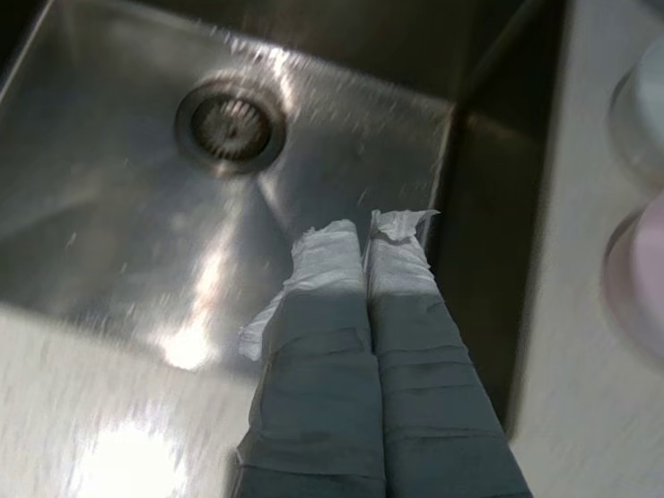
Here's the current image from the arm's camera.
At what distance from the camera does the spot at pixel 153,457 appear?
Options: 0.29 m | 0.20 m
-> 0.29 m
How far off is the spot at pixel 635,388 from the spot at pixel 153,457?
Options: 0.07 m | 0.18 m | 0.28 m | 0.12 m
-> 0.28 m
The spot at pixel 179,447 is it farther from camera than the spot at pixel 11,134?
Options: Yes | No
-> No
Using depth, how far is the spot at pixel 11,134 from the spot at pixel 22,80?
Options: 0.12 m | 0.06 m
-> 0.06 m
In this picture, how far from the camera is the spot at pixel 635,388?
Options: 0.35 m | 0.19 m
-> 0.35 m
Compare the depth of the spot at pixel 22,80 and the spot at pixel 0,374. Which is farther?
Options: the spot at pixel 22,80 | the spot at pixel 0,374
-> the spot at pixel 22,80
